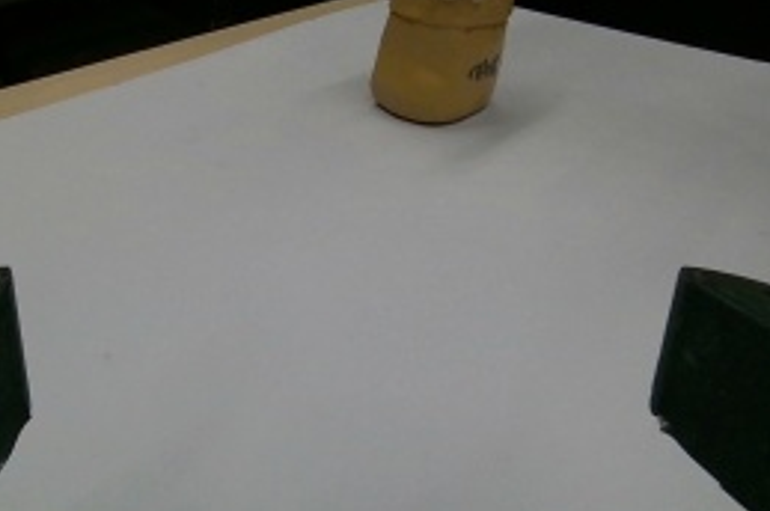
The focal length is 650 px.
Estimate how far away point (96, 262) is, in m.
0.28
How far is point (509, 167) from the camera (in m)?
0.36
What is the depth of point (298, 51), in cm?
50.7
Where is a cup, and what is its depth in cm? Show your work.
Position in the image: (444, 46)
Edge pixels: (388, 15), (504, 42)
Span in the image = sqrt((504 - 388)^2 + (42 - 15)^2) = 119 px
True span: about 7.2 cm
Depth = focal length * true span / span in the image = 650 * 7.2 / 119 = 39.3 cm
